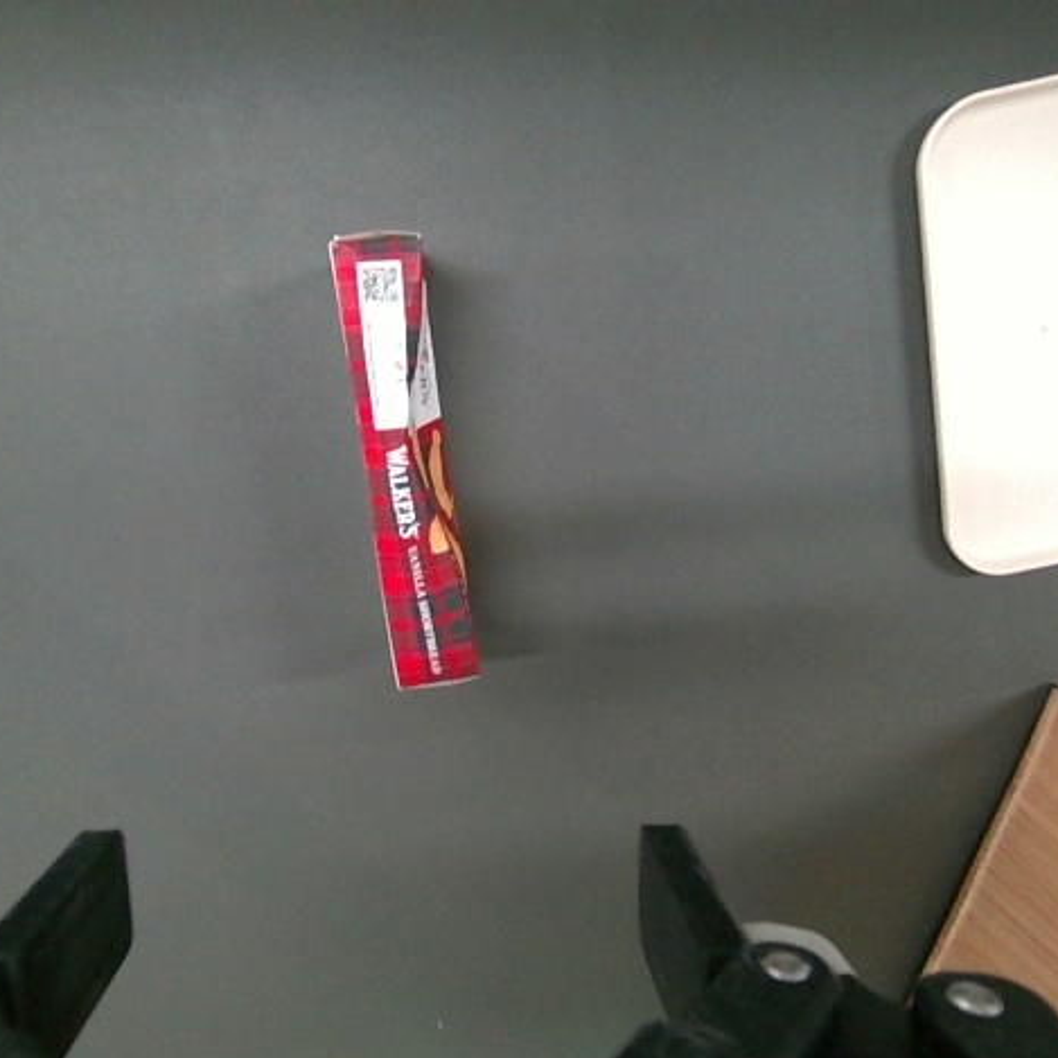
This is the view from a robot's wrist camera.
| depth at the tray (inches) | 19.2 |
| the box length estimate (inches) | 9.0 |
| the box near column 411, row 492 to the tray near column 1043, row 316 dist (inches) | 14.7 |
